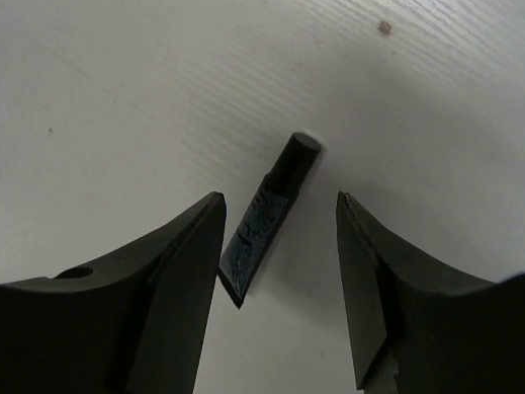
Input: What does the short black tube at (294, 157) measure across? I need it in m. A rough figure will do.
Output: 0.02 m
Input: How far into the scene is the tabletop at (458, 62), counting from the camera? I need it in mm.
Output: Depth: 169 mm.
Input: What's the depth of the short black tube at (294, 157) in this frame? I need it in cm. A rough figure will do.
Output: Roughly 18 cm from the viewpoint.
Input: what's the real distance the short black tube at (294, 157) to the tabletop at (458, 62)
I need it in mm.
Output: Somewhere around 83 mm.
